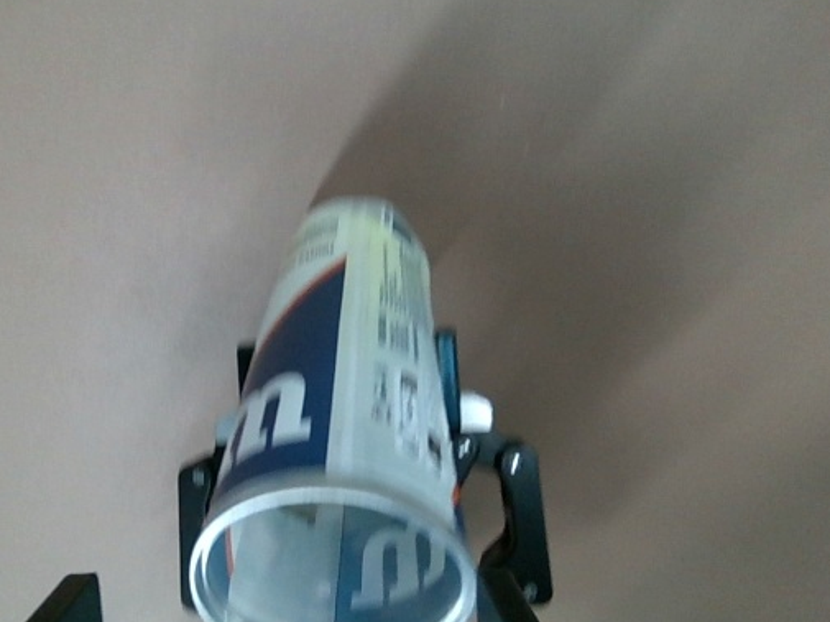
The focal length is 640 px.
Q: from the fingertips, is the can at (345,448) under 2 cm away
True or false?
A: false
